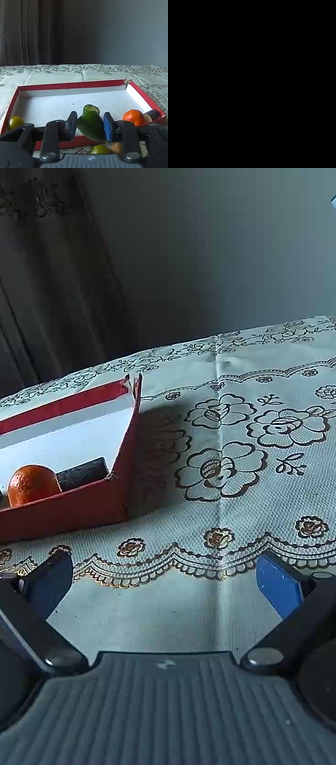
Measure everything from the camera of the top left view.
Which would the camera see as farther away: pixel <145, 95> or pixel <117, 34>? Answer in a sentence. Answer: Of the pair pixel <145, 95> and pixel <117, 34>, the one farther out is pixel <117, 34>.
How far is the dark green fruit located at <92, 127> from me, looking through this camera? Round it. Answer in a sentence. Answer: The dark green fruit located at <92, 127> lies at roughly 14 cm from the camera.
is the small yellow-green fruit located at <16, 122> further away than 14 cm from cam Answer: Yes.
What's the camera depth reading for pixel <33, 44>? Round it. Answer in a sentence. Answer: From where the picture was taken, pixel <33, 44> is about 93 cm away.
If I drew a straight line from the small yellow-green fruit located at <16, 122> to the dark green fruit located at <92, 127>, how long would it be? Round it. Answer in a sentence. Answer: Measured point to point, the small yellow-green fruit located at <16, 122> and the dark green fruit located at <92, 127> are 15 cm apart.
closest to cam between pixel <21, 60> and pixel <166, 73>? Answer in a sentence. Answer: Between pixel <21, 60> and pixel <166, 73>, the lens is nearest to pixel <166, 73>.
